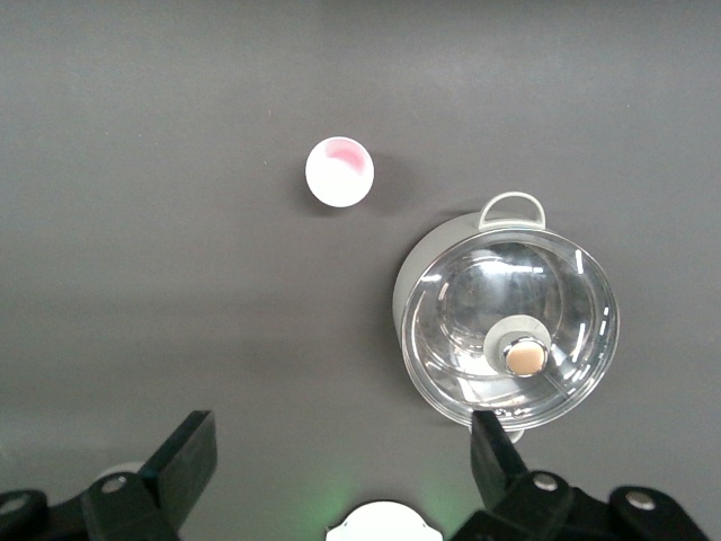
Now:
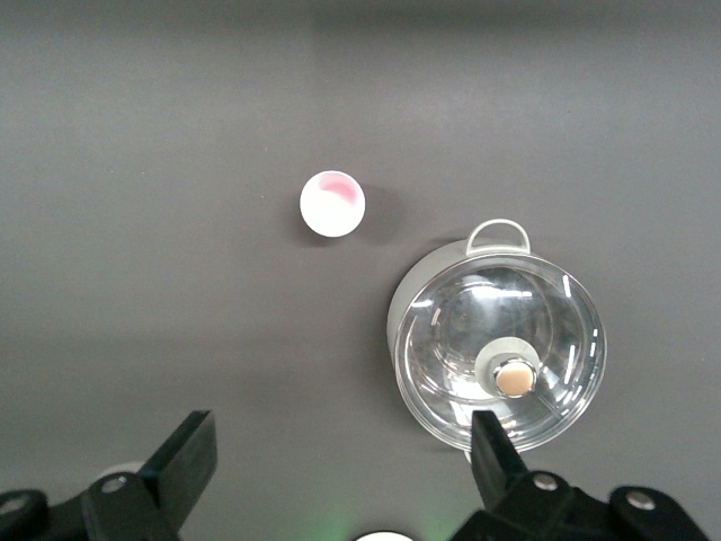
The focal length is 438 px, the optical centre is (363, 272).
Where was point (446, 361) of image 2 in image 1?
[452, 336]
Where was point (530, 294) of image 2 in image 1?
[541, 271]
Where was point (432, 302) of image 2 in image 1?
[440, 277]
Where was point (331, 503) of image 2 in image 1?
[333, 473]
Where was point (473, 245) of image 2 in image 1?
[486, 218]
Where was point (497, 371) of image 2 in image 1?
[507, 350]
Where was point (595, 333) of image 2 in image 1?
[606, 311]
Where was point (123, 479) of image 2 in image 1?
on the gripper
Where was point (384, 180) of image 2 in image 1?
[394, 148]
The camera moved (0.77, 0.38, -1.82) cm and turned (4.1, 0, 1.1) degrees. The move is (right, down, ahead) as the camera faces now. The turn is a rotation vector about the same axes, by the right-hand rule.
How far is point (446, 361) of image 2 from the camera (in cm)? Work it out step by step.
Match in image 1: (452, 336)
Lens distortion: small
Without the rotation = (452, 336) rotated by (-4.1, 0, -1.1) degrees = (455, 367)
Parallax in x = 455 - 446 = 9 px, too small to triangulate
Depth ≈ 59.0 cm
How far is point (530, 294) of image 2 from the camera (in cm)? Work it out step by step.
Match in image 1: (541, 271)
Lens distortion: small
Without the rotation = (541, 271) rotated by (-4.1, 0, -1.1) degrees = (542, 299)
Parallax in x = 542 - 530 = 12 px
Pixels from centre = 542 - 363 = 179 px
Depth = (focal length * move right - pixels from centre * move ahead) / parallax = (438 * 0.77 - 179 * (-1.82)) / 12 = (337.26 - (-325.78)) / 12 = 663.04 / 12 = 55.3 cm
